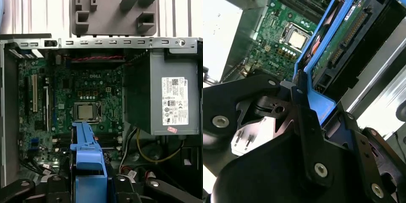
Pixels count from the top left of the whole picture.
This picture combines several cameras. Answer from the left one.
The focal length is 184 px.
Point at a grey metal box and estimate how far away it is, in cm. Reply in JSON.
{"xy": [167, 96], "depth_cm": 29.5}
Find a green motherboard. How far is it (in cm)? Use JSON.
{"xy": [74, 96], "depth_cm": 43.5}
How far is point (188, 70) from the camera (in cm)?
29.5
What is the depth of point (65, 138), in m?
0.43
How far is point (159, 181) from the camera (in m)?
0.11
